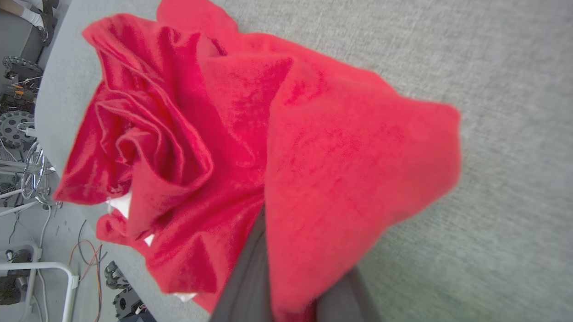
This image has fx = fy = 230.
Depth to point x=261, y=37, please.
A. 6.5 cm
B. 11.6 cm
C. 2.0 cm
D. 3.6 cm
B
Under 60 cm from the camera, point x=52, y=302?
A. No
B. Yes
A
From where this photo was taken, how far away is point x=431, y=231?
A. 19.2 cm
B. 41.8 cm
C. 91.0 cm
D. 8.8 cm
D
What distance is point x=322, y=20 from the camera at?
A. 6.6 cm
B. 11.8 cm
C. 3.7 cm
B
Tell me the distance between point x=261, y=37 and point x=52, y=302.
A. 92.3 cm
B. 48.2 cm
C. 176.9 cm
C
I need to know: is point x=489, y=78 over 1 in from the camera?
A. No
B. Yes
B
